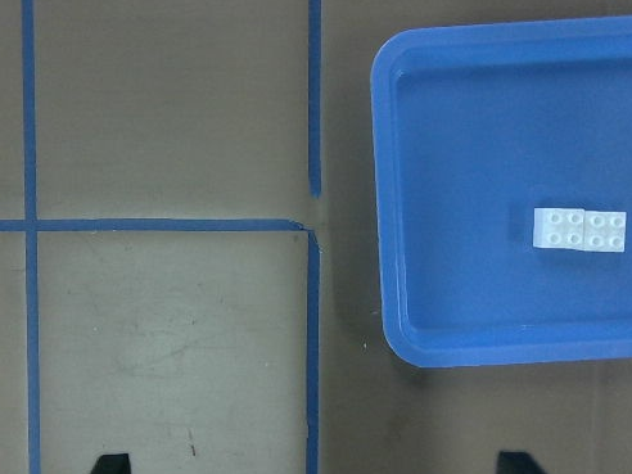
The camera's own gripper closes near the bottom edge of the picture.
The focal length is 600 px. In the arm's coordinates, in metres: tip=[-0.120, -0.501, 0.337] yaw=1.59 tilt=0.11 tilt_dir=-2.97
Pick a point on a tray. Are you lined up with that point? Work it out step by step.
Tray: at (472, 126)
Going straight down, the gripper lands at: (295, 309)
Offset right in the picture: about 0.149 m
Offset up in the picture: about 0.149 m
Picture right, in the arm's axes = (cos(yaw), sin(yaw)) = (cos(1.59), sin(1.59)) = (-0.019, 1.000)
Picture up, in the arm's axes = (-sin(yaw), cos(yaw)) = (-1.000, -0.019)
Move = offset right * picture right + offset up * picture up = 0.149 * (-0.019, 1.000) + 0.149 * (-1.000, -0.019) = (-0.152, 0.146) m
New position = tip + move = (-0.120, -0.501) + (-0.152, 0.146) = (-0.272, -0.355) m
Length of the move = sqrt((-0.152)^2 + 0.146^2) = 0.211 m
Lined up (within 0.02 m)? 0.211 >= 0.02, so no
